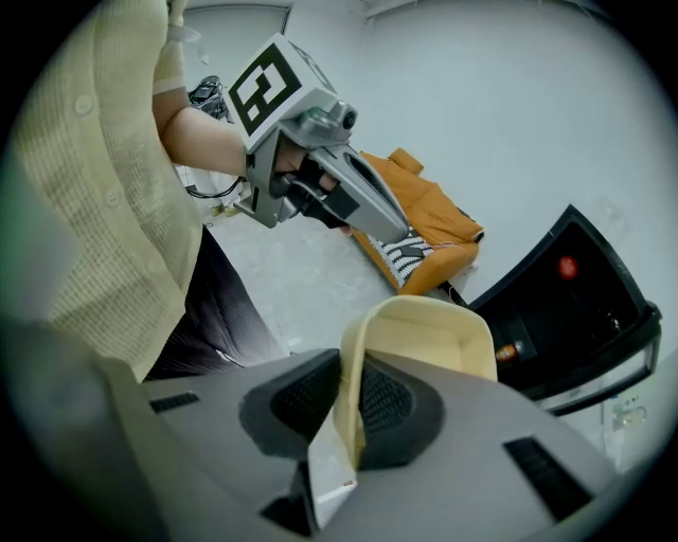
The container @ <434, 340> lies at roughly 138 mm from the camera.
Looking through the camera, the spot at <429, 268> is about 749 mm away.
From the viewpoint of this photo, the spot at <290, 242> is 1318 mm away.
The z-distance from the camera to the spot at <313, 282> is 1115 mm.
